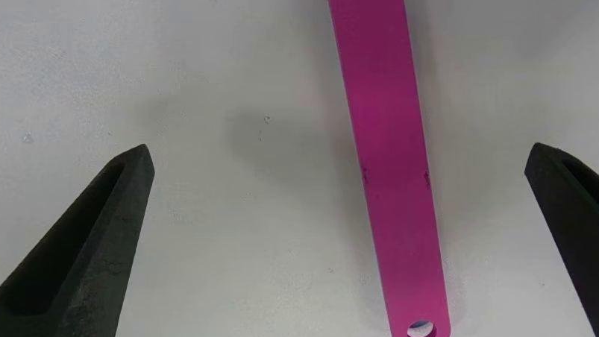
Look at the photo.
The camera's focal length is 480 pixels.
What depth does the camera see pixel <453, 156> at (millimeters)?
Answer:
153 mm
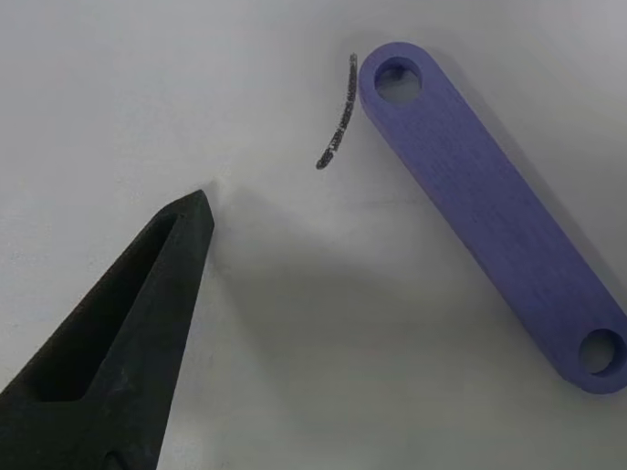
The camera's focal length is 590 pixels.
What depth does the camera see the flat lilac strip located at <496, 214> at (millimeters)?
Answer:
117 mm
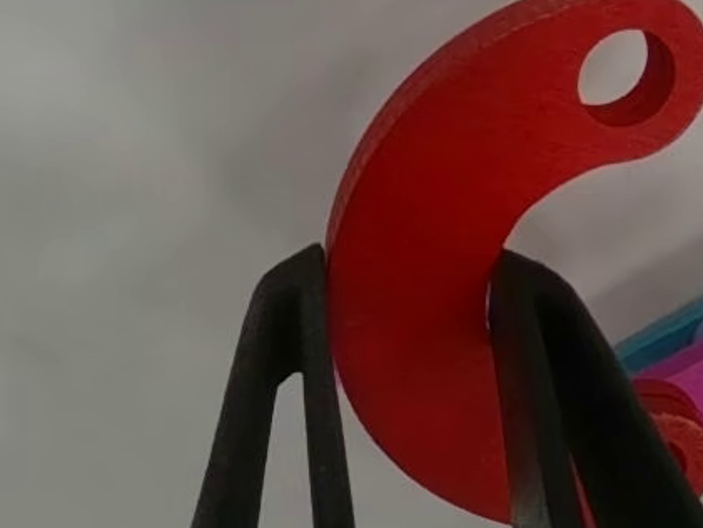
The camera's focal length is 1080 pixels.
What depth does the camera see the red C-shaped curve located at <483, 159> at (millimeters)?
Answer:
121 mm
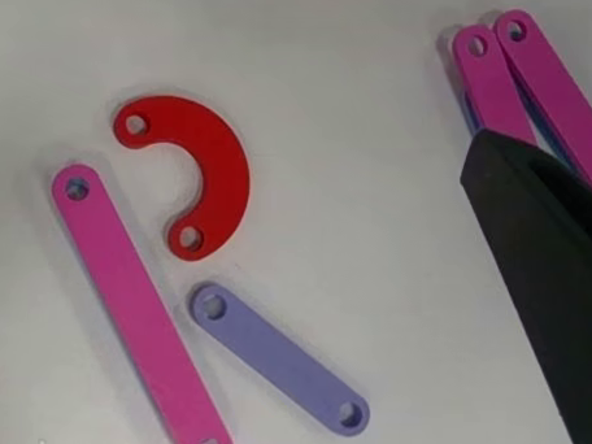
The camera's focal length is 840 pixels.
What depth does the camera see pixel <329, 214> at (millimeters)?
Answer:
367 mm
